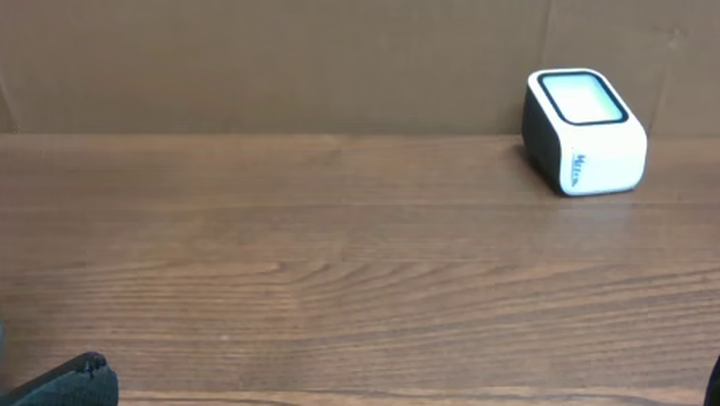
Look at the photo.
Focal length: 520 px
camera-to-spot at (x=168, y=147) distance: 60.4 centimetres.
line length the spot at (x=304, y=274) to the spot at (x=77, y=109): 44.5 centimetres.
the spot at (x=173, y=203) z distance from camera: 49.1 centimetres.
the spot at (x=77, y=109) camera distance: 66.6 centimetres.
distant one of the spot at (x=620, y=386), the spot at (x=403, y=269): The spot at (x=403, y=269).
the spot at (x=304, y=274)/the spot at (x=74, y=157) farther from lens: The spot at (x=74, y=157).
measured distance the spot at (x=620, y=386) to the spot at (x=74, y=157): 57.1 centimetres.
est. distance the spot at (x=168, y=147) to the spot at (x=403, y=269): 34.4 centimetres.
